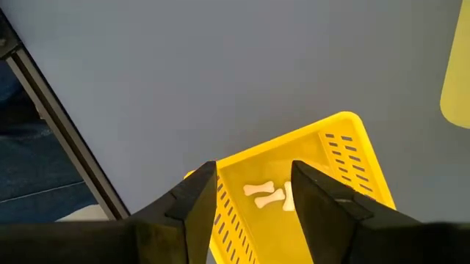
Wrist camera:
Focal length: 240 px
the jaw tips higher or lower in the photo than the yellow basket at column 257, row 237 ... higher
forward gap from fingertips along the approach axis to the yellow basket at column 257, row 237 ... 2.7 in
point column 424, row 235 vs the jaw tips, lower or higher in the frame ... lower
